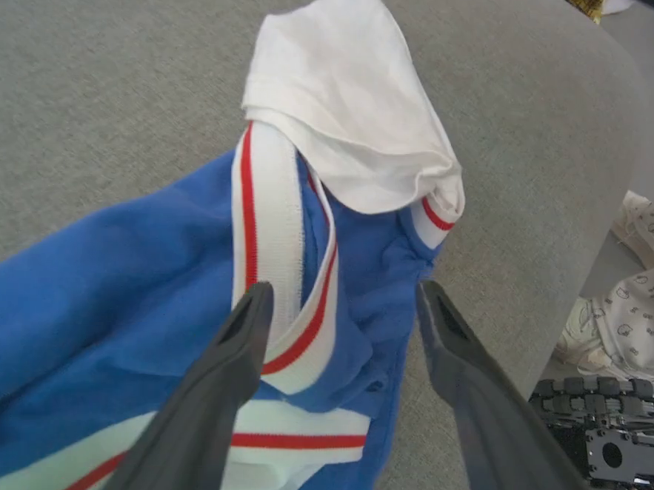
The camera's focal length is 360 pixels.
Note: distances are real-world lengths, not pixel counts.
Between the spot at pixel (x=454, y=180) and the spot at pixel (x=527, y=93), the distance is 16.4cm.
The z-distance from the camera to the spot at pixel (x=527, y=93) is 26.6cm.
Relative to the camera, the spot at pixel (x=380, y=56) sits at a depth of 19.2cm.
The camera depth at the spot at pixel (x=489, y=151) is 23.2cm.
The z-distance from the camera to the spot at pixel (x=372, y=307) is 16.2cm.
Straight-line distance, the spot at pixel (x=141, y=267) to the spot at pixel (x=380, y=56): 15.5cm.
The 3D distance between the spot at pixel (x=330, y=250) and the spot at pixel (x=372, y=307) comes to 3.7cm.
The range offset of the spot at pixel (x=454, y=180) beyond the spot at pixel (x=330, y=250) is 2.2cm.
